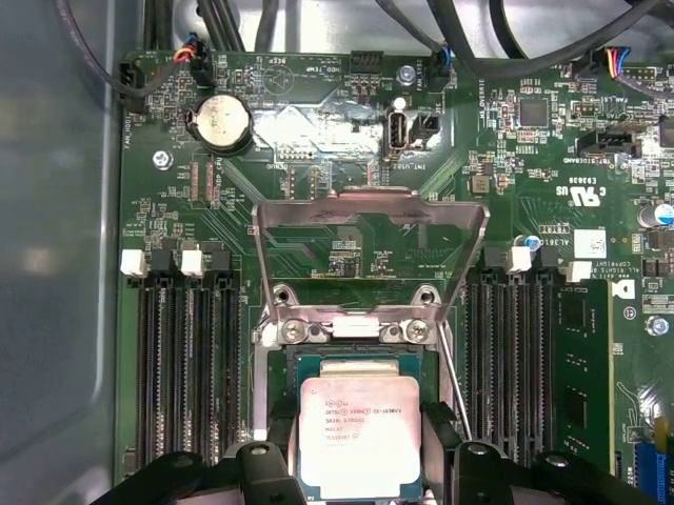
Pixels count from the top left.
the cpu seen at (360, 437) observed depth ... 0.145 meters
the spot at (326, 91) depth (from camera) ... 0.165 meters
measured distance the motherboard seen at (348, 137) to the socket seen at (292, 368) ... 0.092 meters
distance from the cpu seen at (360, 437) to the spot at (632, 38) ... 0.206 meters
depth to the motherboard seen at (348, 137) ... 0.165 meters
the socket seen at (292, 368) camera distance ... 0.156 meters
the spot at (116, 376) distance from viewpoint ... 0.156 meters
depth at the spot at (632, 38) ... 0.183 meters
